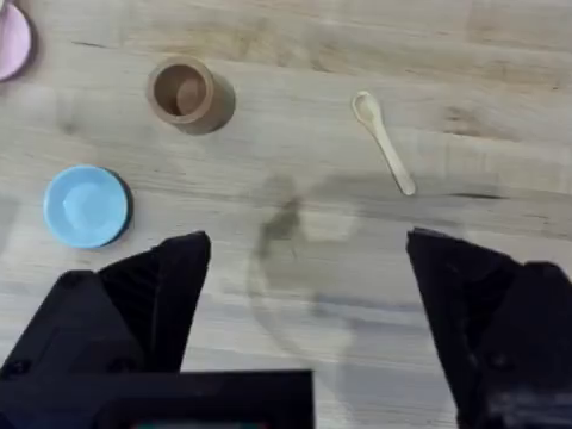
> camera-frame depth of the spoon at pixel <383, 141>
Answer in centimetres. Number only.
41.9
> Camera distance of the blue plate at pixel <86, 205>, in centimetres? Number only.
42.7
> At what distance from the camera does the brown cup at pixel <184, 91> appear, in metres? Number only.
0.413
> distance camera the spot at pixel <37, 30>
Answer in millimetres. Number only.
428
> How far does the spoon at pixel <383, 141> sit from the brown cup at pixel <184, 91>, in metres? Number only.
0.195
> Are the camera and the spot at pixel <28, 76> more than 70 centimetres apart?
Nope
